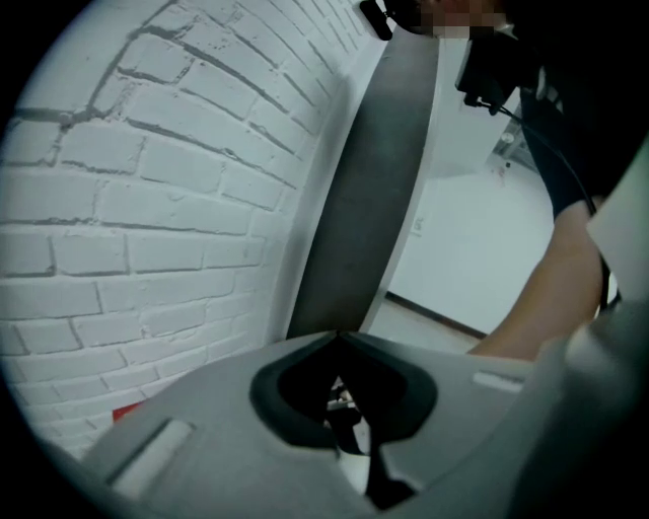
Depth to the spot at pixel (x=405, y=326), please.
[A] 1.407m
[B] 0.941m
[C] 2.106m
[D] 3.150m
[C]
Depth to the spot at pixel (x=216, y=155), please.
[A] 0.284m
[B] 0.174m
[B]
Depth to the spot at pixel (x=342, y=193), please.
[A] 0.723m
[B] 0.361m
[C] 2.888m
[D] 1.445m
[B]
Depth to the spot at pixel (x=250, y=278), please.
[A] 0.616m
[B] 0.320m
[C] 1.186m
[B]
Depth to the spot at pixel (x=449, y=252), please.
[A] 3.654m
[B] 2.128m
[C] 1.239m
[D] 6.274m
[B]
Depth to the spot at pixel (x=219, y=310), please.
[A] 2.415m
[B] 1.170m
[C] 0.567m
[D] 0.274m
[D]
Kindly provide the distance between the spot at pixel (x=405, y=326) and the spot at pixel (x=216, y=155).
[A] 2.670m
[B] 4.116m
[A]
